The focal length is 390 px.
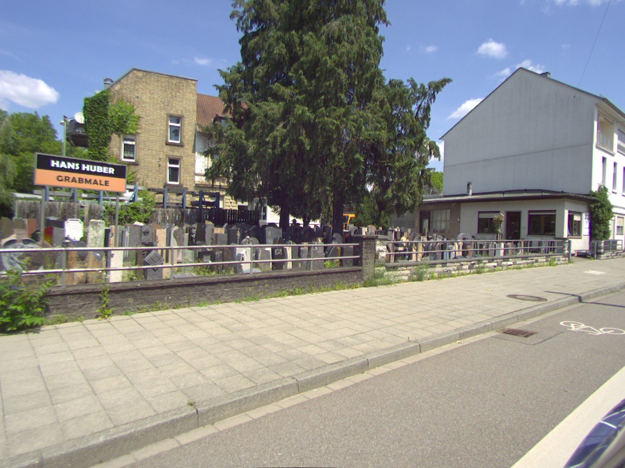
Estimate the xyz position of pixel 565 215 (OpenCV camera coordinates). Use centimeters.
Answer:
(1484, -107, 2324)

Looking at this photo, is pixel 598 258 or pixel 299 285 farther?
pixel 598 258

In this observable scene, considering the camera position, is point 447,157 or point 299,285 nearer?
point 299,285

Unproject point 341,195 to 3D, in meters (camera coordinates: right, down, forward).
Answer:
(1.15, -1.47, 15.37)

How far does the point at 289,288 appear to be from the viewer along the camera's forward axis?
7.45m

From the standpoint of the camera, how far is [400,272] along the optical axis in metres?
9.73

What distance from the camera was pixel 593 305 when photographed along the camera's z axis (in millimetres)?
8393

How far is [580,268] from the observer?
15356mm

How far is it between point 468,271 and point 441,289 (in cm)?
363

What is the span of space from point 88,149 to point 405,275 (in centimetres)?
2554

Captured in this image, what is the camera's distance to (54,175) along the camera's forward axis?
11182 millimetres

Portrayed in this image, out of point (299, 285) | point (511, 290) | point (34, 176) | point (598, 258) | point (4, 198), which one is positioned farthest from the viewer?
point (4, 198)

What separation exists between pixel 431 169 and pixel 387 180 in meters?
2.48

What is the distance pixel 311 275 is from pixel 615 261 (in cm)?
1912

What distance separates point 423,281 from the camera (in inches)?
395

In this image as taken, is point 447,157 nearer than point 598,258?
No

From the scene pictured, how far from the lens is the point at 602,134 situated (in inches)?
1066

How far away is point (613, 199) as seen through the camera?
90.2ft

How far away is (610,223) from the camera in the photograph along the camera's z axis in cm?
2706

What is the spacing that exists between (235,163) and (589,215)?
23004 millimetres

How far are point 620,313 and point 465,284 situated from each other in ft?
9.82

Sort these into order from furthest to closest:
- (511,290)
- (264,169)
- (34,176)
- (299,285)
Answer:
(264,169), (34,176), (511,290), (299,285)

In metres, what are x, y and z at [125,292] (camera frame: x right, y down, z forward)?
(-2.66, 0.80, 5.47)
